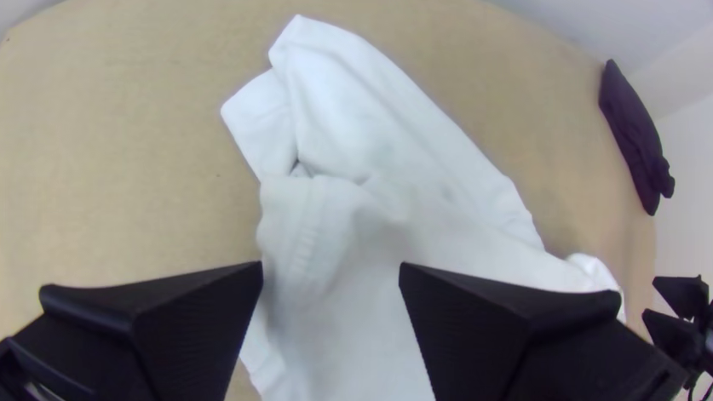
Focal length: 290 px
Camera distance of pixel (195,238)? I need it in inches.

Roughly 7 in from the viewpoint.

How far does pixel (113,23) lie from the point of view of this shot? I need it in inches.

That's 7 in.

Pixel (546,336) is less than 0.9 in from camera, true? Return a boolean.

False

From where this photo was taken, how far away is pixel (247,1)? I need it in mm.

I'd estimate 220 mm.

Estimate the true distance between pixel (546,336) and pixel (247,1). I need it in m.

It's about 0.31 m.

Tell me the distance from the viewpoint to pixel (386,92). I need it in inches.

Around 8 in.

